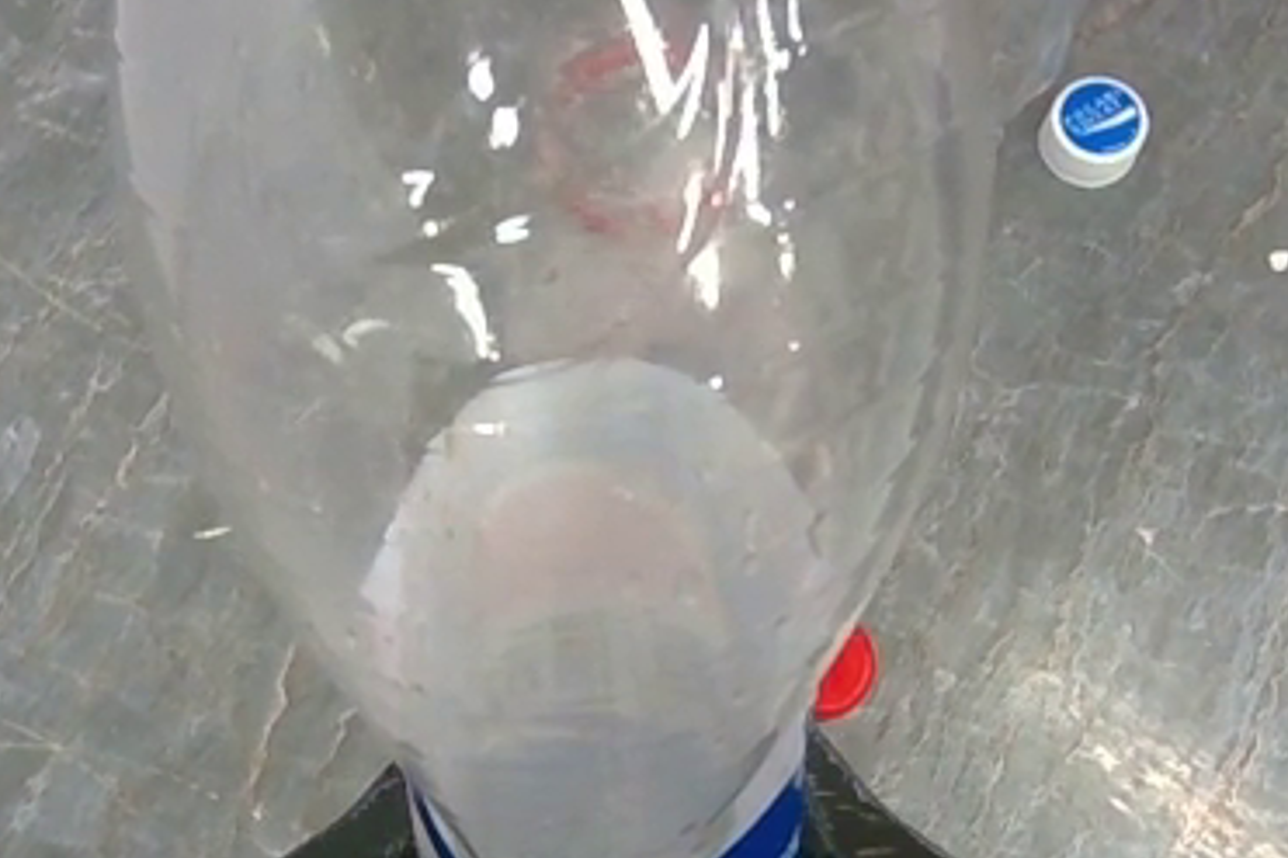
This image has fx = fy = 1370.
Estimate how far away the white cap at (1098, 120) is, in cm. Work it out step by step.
Actual size ≈ 3.4 cm
Opposite edges: (1068, 182), (1119, 80)
Apparent size = sqrt((1119 - 1068)^2 + (182 - 80)^2) = 114 px
Depth = focal length * actual size / apparent size = 1370 * 3.4 / 114 = 40.9 cm
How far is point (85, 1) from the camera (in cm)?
45.9
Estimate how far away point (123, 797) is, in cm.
40.0
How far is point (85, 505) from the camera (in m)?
0.421
